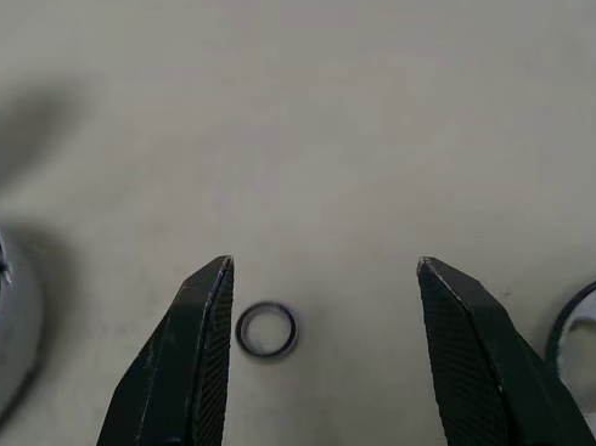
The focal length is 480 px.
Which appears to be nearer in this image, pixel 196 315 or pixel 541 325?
pixel 196 315

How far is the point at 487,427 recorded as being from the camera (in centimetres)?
7.1

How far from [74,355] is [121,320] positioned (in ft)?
0.053

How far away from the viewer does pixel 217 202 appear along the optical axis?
0.167 metres

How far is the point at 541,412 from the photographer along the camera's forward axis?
65mm

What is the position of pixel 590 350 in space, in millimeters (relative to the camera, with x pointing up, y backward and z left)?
(-33, -129, -76)

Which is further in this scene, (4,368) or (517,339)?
(4,368)

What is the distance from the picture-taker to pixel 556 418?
0.211 ft

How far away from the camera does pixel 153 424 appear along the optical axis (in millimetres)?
62

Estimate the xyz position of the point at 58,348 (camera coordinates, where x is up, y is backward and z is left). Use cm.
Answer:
(-3.7, -14.1, 7.1)

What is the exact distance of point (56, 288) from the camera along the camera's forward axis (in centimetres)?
15.1

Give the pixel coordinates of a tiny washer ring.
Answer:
(265, 331)

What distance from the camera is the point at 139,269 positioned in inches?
6.05

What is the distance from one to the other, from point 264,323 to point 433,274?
56mm

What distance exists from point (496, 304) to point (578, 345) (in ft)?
0.216

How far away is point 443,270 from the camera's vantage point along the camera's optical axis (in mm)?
95

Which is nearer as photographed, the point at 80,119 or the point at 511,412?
the point at 511,412
